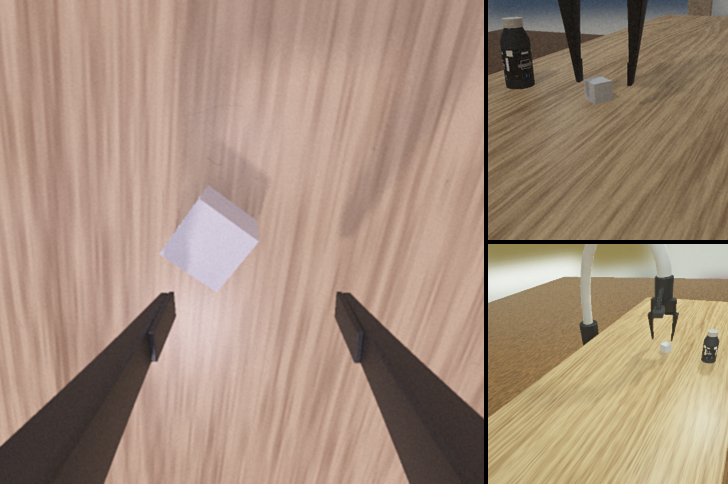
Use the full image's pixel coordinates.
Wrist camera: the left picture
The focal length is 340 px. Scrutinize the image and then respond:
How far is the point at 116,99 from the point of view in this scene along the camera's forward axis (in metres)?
0.144

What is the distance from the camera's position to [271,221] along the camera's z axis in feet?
0.524

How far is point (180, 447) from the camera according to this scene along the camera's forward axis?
21.1cm

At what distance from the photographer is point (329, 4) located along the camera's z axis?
0.426ft

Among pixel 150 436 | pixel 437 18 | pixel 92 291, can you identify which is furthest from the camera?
pixel 150 436

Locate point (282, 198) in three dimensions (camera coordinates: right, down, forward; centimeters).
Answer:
(1.9, -2.0, 15.6)

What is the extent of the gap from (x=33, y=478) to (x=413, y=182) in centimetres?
16.0

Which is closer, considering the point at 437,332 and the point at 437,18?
the point at 437,18

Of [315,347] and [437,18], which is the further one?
[315,347]

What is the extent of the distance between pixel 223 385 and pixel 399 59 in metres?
0.180

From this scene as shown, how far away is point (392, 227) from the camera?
0.159 metres

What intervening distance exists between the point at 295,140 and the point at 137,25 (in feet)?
0.254

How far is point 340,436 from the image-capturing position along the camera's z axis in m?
0.204

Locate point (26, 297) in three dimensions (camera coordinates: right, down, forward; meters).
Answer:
(-0.112, 0.029, 0.178)

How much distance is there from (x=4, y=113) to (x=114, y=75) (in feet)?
0.170

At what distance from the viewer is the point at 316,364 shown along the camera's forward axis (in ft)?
0.613

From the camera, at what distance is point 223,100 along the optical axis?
0.143 meters
